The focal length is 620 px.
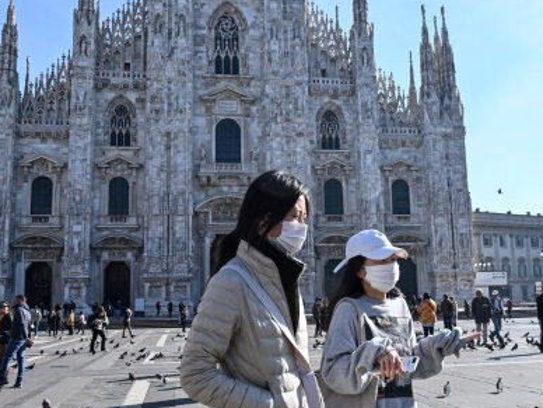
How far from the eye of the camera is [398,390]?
11.3 feet

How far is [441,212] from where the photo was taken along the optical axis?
3654 centimetres

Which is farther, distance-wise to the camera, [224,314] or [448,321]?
[448,321]

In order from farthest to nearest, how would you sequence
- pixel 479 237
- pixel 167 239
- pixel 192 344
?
pixel 479 237
pixel 167 239
pixel 192 344

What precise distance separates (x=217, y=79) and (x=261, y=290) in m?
34.4

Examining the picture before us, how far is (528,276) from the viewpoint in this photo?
68032mm

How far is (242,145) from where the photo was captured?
35.8 meters

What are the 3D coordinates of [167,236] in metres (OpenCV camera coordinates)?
(-5.58, 1.72, 33.55)

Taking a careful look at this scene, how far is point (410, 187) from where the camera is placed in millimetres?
37643

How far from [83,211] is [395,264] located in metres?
31.4

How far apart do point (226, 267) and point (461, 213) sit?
1412 inches

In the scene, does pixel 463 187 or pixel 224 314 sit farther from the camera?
pixel 463 187

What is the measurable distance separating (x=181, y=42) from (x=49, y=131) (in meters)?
8.74

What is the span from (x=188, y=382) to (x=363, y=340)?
1265 mm

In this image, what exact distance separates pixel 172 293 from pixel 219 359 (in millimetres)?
31064

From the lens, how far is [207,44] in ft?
120

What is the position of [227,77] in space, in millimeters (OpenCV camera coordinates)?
(-2548, -7297, 36090)

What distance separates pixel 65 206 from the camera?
33.9 meters

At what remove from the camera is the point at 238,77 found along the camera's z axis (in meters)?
36.2

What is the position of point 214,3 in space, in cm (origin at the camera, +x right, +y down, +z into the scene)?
(-335, -1184, 3683)

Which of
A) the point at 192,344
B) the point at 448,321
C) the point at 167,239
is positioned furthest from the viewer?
the point at 167,239

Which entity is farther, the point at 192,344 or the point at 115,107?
the point at 115,107

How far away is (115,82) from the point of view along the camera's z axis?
35.0 metres
